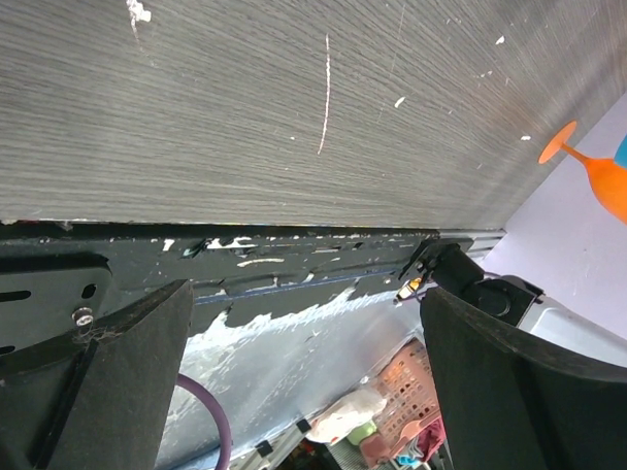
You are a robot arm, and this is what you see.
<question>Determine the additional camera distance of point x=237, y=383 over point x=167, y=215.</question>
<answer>23.1 centimetres</answer>
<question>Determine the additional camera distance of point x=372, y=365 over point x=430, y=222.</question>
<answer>40.2 centimetres</answer>
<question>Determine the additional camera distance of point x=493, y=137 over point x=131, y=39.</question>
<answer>29.1 centimetres</answer>
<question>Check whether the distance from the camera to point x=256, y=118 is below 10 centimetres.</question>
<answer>Nope</answer>
